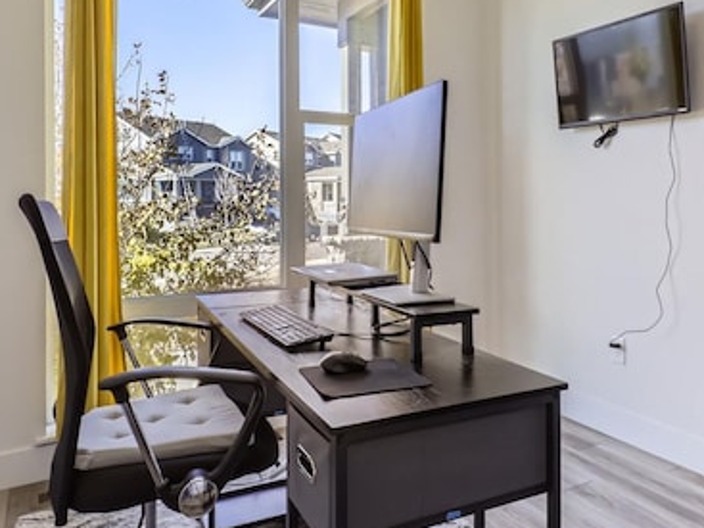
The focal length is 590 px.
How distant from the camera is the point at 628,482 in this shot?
7.91ft

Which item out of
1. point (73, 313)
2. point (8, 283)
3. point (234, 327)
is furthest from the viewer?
point (8, 283)

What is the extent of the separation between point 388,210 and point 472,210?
72.8 inches

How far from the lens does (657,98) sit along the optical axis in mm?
2370

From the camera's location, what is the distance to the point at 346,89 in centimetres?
314

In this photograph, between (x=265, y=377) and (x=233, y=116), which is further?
(x=233, y=116)

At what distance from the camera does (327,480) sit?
3.72 ft

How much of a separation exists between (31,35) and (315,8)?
136 centimetres

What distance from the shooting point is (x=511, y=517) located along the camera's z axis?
2201mm

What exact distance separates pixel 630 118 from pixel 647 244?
57 centimetres

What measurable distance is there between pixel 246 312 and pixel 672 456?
1921mm

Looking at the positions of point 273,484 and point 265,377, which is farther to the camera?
point 273,484

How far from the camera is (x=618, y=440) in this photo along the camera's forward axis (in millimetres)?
2804

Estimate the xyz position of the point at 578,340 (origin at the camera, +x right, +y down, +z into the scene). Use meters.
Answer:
(1.16, 0.38, 3.01)

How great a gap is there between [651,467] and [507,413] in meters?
1.68

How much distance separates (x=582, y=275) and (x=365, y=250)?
1.15m

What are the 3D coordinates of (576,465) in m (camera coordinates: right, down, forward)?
(0.96, 0.84, 2.57)

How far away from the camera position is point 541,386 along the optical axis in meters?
1.27

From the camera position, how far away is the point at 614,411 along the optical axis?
2833mm

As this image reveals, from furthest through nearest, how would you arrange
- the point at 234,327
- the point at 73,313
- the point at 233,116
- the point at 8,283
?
the point at 233,116, the point at 8,283, the point at 234,327, the point at 73,313

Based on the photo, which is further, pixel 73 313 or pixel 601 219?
pixel 601 219

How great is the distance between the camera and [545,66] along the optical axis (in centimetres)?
301

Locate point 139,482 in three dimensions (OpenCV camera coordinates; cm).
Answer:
(-47, 48, 142)
